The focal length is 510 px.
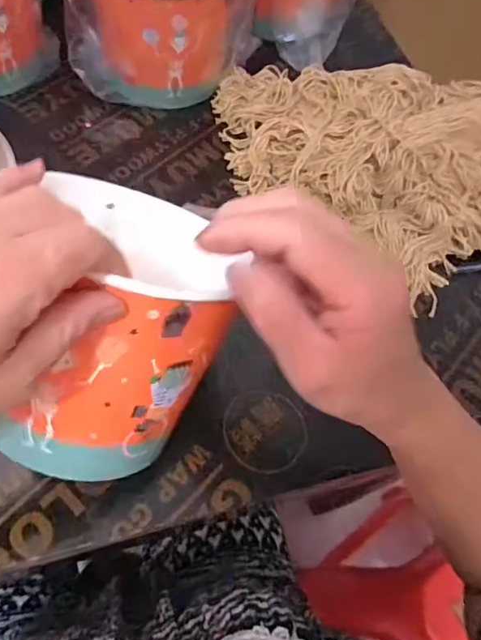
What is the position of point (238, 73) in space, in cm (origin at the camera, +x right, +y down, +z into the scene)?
(-0.3, -27.8, 56.0)

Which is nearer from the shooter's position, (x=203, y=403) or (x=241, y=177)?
(x=203, y=403)

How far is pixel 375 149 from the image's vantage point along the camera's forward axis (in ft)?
1.525

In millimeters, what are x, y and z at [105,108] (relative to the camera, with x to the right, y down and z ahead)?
(-146, -228, 525)

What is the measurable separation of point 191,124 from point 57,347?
39.8 centimetres

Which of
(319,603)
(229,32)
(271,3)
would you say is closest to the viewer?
(229,32)

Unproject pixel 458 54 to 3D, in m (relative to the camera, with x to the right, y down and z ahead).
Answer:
(0.591, -0.731, 1.428)

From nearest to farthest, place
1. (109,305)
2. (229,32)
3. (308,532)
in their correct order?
(109,305) → (229,32) → (308,532)

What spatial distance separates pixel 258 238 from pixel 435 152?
33.4 cm

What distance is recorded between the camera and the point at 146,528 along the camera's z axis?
13.97 inches

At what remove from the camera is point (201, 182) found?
0.498m

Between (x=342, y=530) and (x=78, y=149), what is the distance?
91.7 centimetres

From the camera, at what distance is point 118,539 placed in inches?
13.61

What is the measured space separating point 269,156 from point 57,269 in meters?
0.366

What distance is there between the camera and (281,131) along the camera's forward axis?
49.9 cm

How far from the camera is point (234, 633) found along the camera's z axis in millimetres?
274

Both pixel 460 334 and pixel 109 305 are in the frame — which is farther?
pixel 460 334

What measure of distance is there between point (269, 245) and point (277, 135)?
1.075ft

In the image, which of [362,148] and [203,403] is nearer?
[203,403]

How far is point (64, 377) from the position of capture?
24.7 cm

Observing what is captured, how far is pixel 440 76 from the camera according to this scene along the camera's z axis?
150.8 cm

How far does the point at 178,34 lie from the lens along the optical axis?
1.535ft

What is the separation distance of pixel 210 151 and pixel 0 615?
53.1 cm
